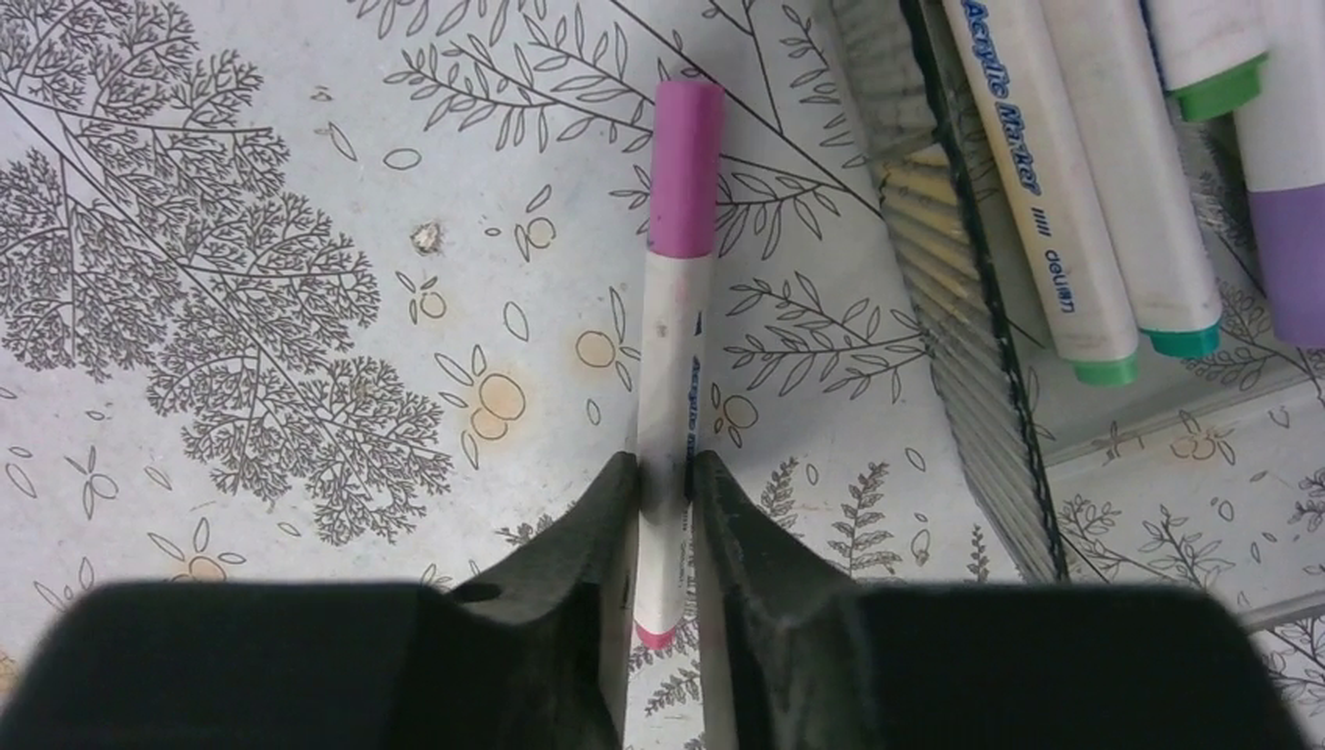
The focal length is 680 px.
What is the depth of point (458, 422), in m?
0.152
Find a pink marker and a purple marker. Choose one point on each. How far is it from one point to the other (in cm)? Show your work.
Pink marker: at (688, 116), depth ≈ 11.7 cm
Purple marker: at (1282, 121), depth ≈ 10.4 cm
Difference in the image plane ≈ 9.2 cm
Depth difference = 11.7 − 10.4 = 1.3 cm
Total distance = √(difference in the image plane² + depth difference²) = √(9.2² + 1.3²) = 9.3 cm
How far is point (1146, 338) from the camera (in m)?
0.136
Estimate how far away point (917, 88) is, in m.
0.078
